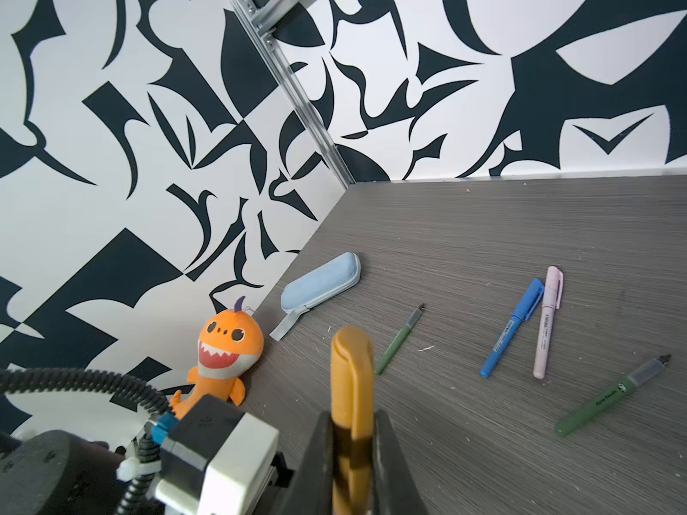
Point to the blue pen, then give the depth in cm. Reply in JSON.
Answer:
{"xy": [514, 328], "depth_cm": 34.4}

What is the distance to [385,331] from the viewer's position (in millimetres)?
457

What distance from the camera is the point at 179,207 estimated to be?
62.3 cm

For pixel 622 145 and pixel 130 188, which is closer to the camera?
pixel 622 145

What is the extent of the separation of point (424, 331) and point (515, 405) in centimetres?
14.2

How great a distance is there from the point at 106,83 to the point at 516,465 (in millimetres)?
786

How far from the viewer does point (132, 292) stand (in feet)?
1.94

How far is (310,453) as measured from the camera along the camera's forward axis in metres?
0.07

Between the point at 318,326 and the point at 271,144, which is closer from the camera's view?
the point at 318,326

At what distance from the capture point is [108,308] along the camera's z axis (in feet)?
1.87

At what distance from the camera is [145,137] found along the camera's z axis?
56.7cm

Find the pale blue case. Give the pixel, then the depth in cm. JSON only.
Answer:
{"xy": [322, 285], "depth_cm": 55.7}

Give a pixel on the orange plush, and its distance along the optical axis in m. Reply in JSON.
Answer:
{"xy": [226, 347], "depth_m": 0.522}

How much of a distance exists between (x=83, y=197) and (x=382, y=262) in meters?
0.54

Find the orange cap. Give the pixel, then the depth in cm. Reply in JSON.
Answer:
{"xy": [353, 369], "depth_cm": 8.0}

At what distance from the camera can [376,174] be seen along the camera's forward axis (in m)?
0.79

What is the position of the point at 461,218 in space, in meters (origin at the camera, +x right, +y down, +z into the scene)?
(0.216, -0.067, 0.520)

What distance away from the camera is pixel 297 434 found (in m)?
0.43

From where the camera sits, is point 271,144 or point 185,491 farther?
point 271,144

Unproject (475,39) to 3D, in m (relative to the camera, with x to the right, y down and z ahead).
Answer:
(0.199, -0.304, 0.425)

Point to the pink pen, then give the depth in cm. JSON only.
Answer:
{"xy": [548, 321], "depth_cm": 32.6}

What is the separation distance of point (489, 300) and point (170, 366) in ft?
2.19
